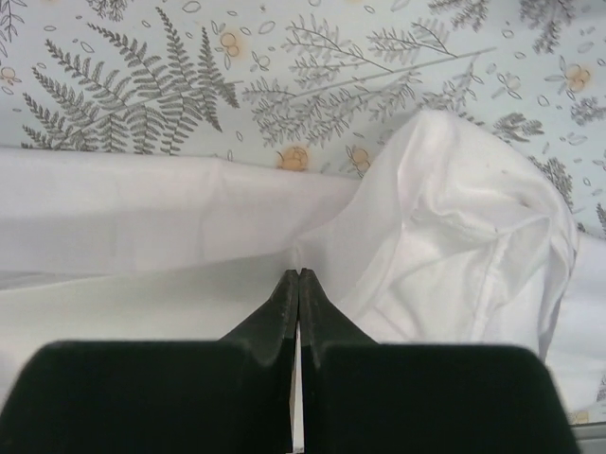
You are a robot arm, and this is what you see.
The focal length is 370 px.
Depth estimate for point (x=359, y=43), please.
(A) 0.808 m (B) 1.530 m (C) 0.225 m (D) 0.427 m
C

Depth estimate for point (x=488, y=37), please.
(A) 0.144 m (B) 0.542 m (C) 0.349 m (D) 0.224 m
D

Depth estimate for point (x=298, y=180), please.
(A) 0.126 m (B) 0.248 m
B

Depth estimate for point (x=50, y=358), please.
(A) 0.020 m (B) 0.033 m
B

